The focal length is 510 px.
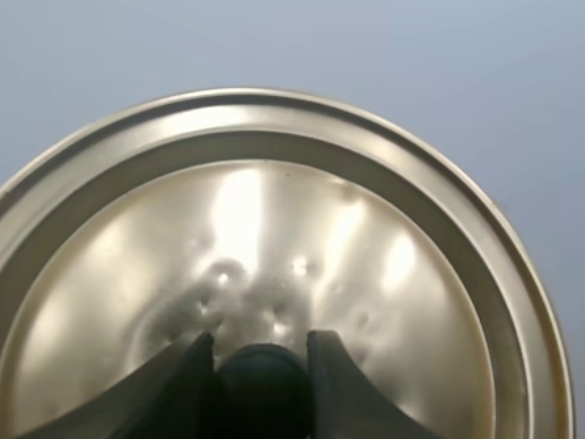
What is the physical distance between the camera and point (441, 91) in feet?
0.993

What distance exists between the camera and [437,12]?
0.296 metres

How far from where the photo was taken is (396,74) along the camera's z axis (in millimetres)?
300

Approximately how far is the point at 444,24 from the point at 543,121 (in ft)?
0.278

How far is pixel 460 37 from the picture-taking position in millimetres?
299

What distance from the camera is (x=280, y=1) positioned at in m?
0.292

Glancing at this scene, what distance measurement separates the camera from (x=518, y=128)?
0.307 metres

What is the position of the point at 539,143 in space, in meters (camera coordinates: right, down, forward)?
(0.152, -0.047, 0.307)

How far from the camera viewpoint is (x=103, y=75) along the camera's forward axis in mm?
294

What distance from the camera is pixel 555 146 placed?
30.7cm

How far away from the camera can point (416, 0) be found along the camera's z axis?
0.965 feet

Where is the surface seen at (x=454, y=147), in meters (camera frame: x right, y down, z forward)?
(0.097, -0.043, 0.304)

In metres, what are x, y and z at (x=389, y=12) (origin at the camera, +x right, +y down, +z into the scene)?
(0.057, -0.120, 0.295)

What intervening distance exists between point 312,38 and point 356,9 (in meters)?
0.031
